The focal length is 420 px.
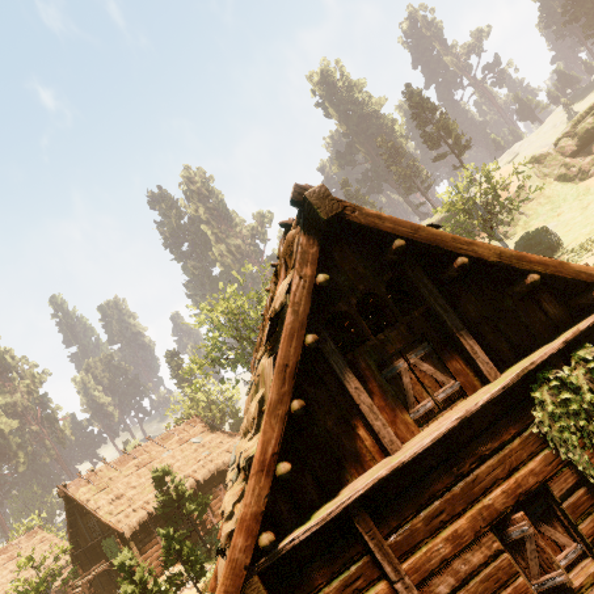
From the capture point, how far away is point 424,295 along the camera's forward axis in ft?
24.0

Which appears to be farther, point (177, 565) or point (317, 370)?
point (177, 565)

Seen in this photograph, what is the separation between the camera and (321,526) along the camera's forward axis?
220 inches

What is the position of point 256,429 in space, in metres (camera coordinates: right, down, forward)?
(-0.74, 2.38, 7.24)

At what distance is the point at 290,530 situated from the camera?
18.6 feet

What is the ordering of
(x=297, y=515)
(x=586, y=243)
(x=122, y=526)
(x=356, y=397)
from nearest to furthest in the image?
(x=297, y=515)
(x=356, y=397)
(x=122, y=526)
(x=586, y=243)

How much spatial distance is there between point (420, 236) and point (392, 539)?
4.63 meters

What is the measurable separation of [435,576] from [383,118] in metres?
87.6

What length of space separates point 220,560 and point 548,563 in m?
4.99

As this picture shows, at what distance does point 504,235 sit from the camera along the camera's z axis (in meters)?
48.8

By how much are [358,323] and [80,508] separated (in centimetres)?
2829

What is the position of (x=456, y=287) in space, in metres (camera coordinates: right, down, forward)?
(2.76, -0.11, 7.54)

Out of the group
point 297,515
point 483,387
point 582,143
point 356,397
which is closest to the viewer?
point 297,515

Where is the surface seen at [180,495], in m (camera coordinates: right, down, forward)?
(-6.99, 11.86, 23.60)

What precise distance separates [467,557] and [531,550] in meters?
0.97

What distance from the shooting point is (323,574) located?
538cm

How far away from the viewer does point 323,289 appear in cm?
664

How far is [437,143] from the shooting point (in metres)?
59.2

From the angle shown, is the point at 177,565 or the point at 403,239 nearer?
the point at 403,239

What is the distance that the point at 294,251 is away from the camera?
7.24m

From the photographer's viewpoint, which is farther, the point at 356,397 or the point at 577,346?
the point at 577,346

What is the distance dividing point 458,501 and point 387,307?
315cm

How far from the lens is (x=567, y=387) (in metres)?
6.75
